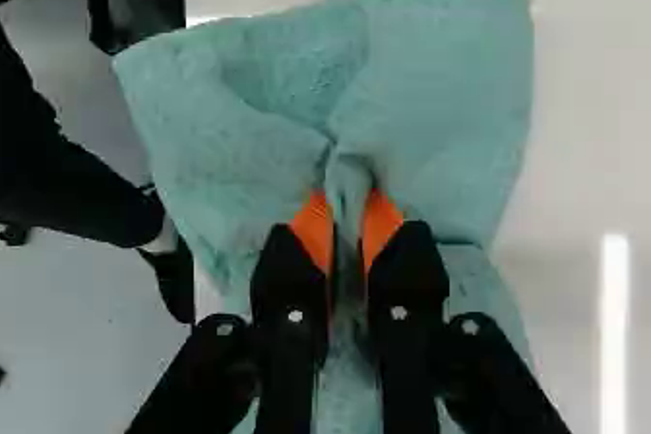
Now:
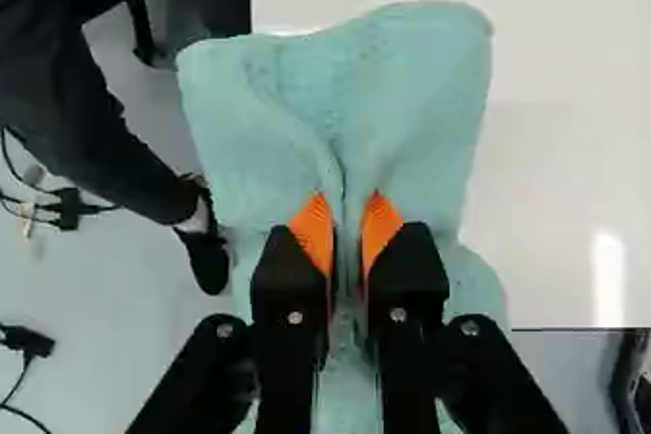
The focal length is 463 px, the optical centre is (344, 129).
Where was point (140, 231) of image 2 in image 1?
[96, 250]
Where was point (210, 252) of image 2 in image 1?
[177, 282]
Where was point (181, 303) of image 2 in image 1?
[149, 331]
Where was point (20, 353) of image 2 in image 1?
out of view
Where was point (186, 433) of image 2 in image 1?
on the gripper
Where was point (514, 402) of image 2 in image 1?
on the gripper
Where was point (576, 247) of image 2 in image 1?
out of view
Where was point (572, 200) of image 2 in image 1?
out of view
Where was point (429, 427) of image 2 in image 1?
on the gripper
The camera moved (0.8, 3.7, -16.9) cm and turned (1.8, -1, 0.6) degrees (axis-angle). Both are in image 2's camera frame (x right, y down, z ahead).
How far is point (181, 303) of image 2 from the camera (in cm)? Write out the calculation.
Match in image 1: (149, 331)
Lens distortion: small
With the camera's turn undone = (149, 331) rotated by (-1.8, 1, -0.6) degrees = (158, 349)
Disparity in y = 349 - 303 = 46 px
Pixels from centre = 349 - 129 = 220 px
Depth = (focal length * move down - pixels from centre * move ahead) / disparity = (463 * 3.7 - 220 * (-16.9)) / 46 = (1713.1 - (-3718)) / 46 = 5431.1 / 46 = 118.1 cm
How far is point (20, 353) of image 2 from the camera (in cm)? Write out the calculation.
Match in image 1: out of view, so can't triangulate
Estimated depth ≈ 122.6 cm
